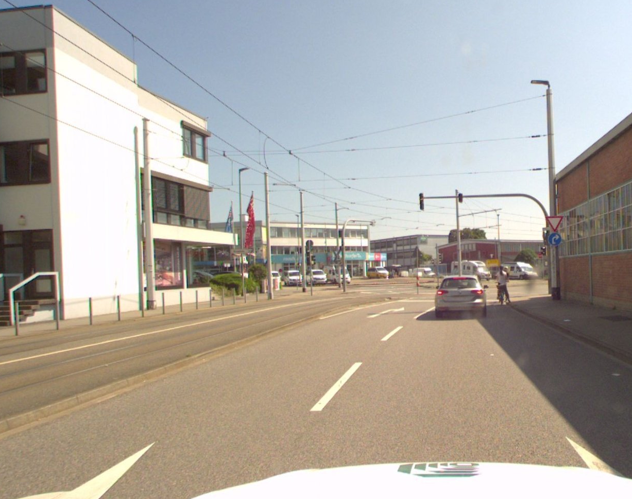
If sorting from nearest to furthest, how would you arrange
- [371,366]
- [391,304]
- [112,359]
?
[371,366]
[112,359]
[391,304]

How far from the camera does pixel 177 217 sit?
31.8m

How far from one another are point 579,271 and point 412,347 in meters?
11.9

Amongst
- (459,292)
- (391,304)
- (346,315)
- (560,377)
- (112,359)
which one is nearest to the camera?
(560,377)

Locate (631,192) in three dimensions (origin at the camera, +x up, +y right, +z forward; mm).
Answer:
(1666, 9054, 12830)

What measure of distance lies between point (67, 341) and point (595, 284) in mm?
16087

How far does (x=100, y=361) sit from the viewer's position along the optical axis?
9723 millimetres

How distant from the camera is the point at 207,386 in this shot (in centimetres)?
753

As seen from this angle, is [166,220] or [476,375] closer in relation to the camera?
[476,375]

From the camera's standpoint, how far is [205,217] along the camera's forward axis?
3370cm

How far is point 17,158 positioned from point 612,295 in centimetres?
2268

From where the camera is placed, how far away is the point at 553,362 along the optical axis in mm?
7647

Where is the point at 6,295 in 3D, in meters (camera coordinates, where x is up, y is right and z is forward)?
(-1.85, -11.55, 22.74)

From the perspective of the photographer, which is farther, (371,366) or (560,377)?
(371,366)

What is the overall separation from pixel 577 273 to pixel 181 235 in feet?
68.6

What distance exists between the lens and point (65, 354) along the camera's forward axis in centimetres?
1117

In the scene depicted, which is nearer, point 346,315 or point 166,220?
point 346,315

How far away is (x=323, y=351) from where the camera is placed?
33.6 ft

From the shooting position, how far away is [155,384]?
310 inches

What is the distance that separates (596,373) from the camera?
21.4 feet

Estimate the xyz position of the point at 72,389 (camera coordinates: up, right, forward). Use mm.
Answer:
(-1846, -3076, 7447)

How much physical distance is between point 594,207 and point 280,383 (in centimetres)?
1432

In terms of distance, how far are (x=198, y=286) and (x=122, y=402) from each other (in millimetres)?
26671
